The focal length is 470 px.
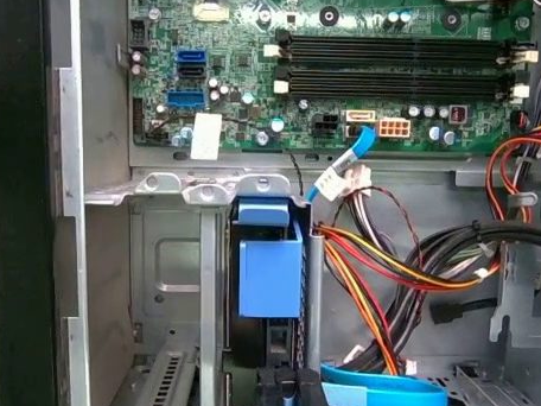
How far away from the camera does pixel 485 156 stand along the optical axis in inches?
12.12

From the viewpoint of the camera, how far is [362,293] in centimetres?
24.8

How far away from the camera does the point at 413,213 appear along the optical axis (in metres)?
0.313

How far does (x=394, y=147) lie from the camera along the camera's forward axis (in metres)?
0.298

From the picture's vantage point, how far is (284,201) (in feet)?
0.508

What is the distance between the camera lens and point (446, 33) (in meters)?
0.292

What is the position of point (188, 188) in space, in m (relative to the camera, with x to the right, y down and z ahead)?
(-0.027, -0.005, 0.154)

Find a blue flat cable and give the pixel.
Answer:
(384, 395)

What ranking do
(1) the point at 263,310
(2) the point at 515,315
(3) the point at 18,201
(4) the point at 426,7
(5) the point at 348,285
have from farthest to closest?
1. (4) the point at 426,7
2. (2) the point at 515,315
3. (5) the point at 348,285
4. (1) the point at 263,310
5. (3) the point at 18,201

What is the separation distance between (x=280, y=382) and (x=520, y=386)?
0.219 m

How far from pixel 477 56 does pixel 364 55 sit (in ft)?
0.225

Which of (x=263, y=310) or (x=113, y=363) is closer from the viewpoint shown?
(x=263, y=310)

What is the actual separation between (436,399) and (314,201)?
16.1 centimetres

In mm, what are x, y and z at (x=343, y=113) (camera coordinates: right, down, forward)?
(45, -55, 292)

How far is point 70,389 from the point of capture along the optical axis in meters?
0.147

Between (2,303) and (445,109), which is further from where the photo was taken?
(445,109)

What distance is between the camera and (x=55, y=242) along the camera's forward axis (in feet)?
0.460

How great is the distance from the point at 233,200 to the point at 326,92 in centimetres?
15.5
